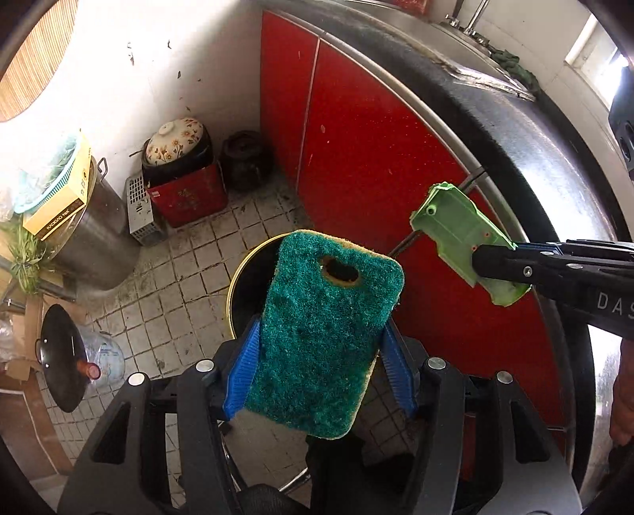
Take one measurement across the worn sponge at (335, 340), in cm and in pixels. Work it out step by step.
Real size ~ 5.5 cm
Edges: (262, 313), (376, 355)
Size in the image = sqrt((376 - 262)**2 + (355 - 313)**2) = 121 px
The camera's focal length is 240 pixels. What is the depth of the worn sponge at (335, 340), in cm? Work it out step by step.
Depth = focal length * real size / size in the image = 240 * 5.5 / 121 = 10.9 cm
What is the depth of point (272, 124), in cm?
76.8
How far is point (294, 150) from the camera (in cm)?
69.1
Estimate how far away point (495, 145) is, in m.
0.151
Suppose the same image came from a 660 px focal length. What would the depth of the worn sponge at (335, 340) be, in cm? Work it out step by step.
Depth = focal length * real size / size in the image = 660 * 5.5 / 121 = 30.0 cm
